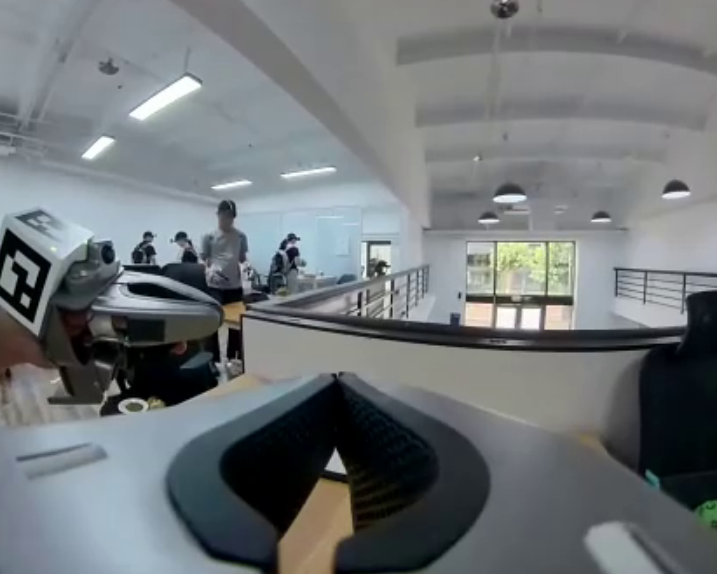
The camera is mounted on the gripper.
How far is the spot at (116,198) from where the picture was taken?
15.1 feet
camera to the spot at (428,335) distance pls
2.6 feet
Need the closer of the spot at (512,70) and the spot at (564,133) to the camera.
the spot at (512,70)
Need depth of the spot at (142,81) from the camera.
7.9 feet
Identify whichever of the spot at (370,142) and the spot at (124,229) lies farther from the camera.
the spot at (124,229)
